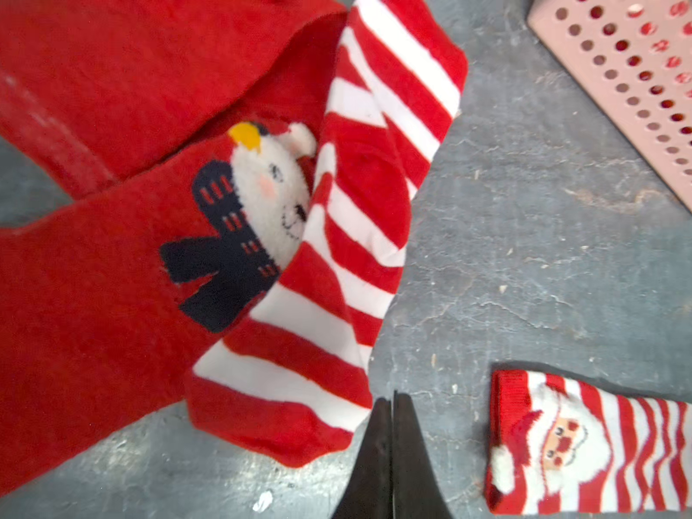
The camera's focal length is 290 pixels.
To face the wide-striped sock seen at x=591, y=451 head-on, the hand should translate thirteen centimetres to the right and ten centimetres down.
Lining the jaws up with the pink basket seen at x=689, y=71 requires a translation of twenty centimetres to the right and ten centimetres up.
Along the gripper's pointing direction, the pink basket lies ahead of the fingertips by sixteen centimetres.
